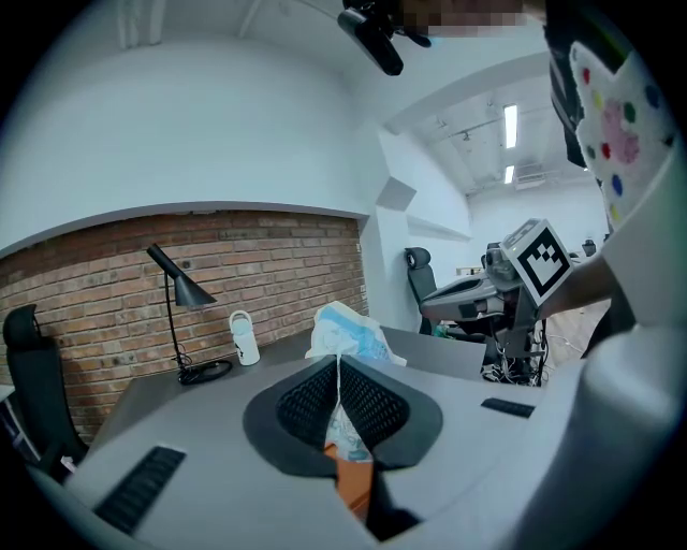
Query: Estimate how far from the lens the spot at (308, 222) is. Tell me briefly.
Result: It's about 96.2 centimetres away.
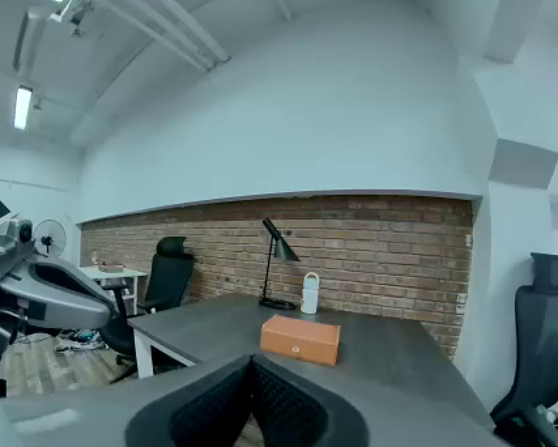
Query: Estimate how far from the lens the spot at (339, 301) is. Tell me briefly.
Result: It's about 110.8 centimetres away.
